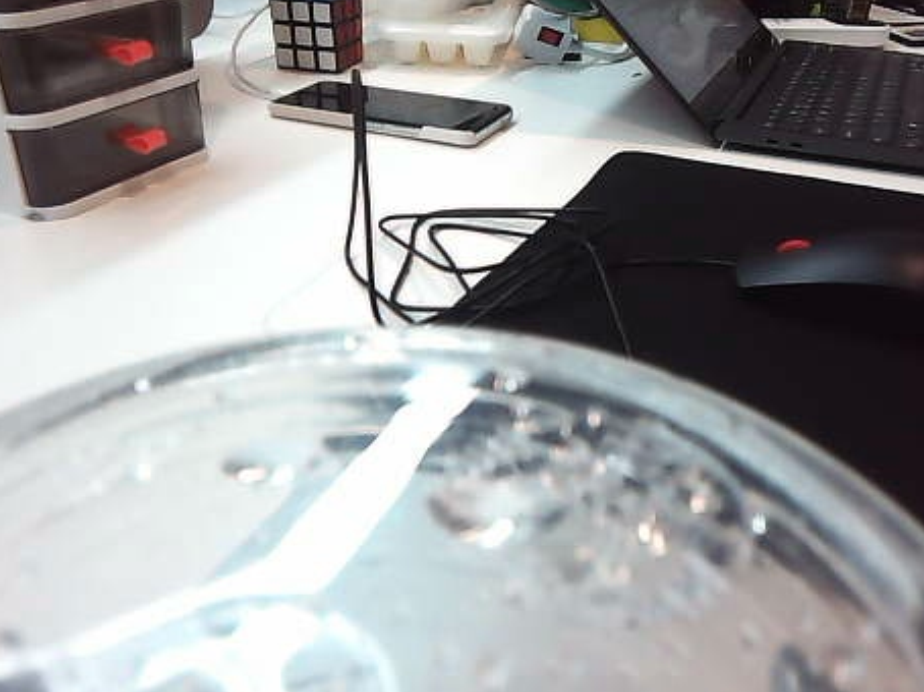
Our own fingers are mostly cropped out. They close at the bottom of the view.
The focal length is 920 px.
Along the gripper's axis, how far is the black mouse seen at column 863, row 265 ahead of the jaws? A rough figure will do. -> 0.29 m
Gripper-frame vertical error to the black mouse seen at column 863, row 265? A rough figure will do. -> 0.09 m down
